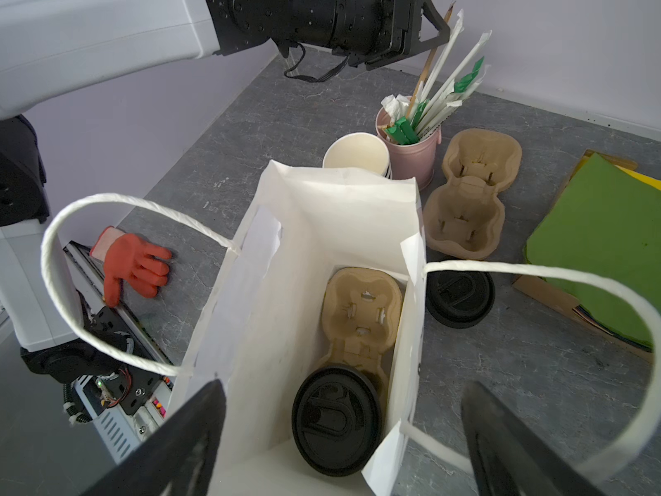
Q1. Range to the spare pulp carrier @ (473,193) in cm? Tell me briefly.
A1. Around 39.7 centimetres.

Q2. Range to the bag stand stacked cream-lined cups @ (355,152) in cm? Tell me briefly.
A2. Around 38.9 centimetres.

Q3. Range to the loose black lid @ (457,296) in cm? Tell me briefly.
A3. Around 36.2 centimetres.

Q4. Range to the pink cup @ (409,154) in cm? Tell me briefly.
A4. Around 39.7 centimetres.

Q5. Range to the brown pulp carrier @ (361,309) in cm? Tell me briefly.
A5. Around 41.6 centimetres.

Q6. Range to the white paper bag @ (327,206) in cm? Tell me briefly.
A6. Around 24.7 centimetres.

